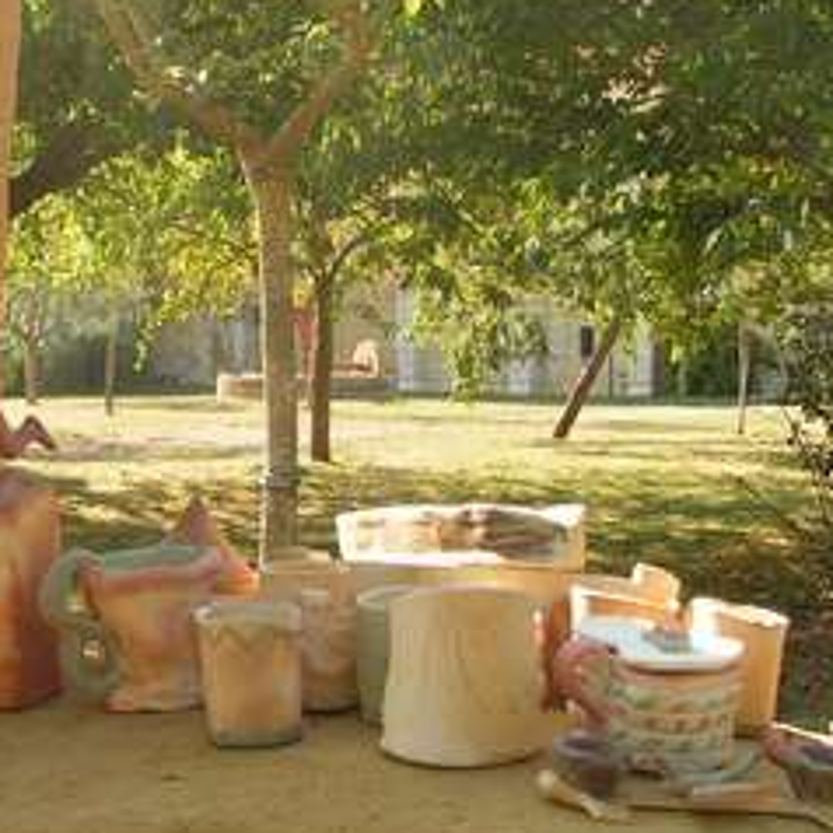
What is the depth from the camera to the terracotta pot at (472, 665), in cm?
256.6
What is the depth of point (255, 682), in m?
2.682
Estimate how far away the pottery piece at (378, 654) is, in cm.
280.5
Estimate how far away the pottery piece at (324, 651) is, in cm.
287.9
